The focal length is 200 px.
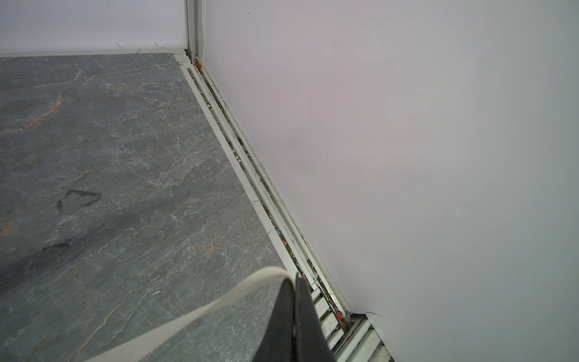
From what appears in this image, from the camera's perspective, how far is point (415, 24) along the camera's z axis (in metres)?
0.197

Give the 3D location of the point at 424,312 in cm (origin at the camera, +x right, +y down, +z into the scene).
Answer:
(19.1, 18.9, 29.6)

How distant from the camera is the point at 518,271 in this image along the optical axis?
20.0 centimetres

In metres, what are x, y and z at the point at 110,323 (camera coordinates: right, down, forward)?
(-0.235, 0.180, 0.262)

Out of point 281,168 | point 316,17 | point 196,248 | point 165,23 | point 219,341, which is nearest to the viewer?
point 316,17

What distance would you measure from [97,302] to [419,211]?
0.429 metres

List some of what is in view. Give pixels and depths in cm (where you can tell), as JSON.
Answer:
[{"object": "ribbon", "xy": [219, 304]}, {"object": "table", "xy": [109, 141], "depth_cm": 35.8}]

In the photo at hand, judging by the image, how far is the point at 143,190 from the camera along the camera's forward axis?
344 mm

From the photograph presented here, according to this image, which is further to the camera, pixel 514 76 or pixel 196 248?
pixel 196 248

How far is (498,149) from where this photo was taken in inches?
7.17

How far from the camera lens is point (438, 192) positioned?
0.230 meters

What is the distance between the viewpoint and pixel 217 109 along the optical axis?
0.523 meters

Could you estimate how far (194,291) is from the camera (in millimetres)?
309

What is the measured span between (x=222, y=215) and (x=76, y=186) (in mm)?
220

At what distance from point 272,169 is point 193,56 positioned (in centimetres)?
37.1

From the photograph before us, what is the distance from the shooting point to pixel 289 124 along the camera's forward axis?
37.9 centimetres

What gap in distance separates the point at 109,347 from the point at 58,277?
0.108 meters

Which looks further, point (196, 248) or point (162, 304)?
point (196, 248)
